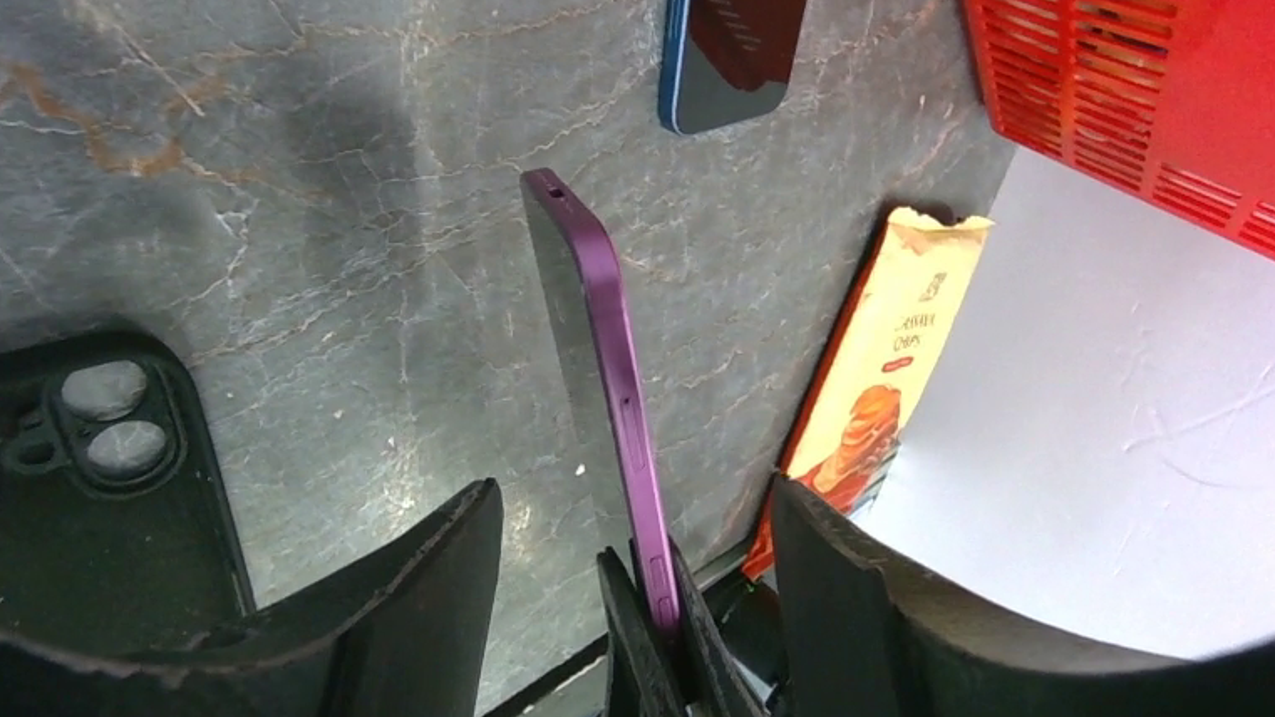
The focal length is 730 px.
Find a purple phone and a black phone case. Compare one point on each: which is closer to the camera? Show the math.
Purple phone: at (577, 258), depth ≈ 13.6 cm
Black phone case: at (82, 557), depth ≈ 17.9 cm
Comparison: 13.6 < 17.9
Answer: purple phone
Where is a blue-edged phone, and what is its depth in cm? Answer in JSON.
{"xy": [734, 32], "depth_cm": 25.5}
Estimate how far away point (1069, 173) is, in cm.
60.3
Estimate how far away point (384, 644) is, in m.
0.076
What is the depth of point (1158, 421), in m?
0.609
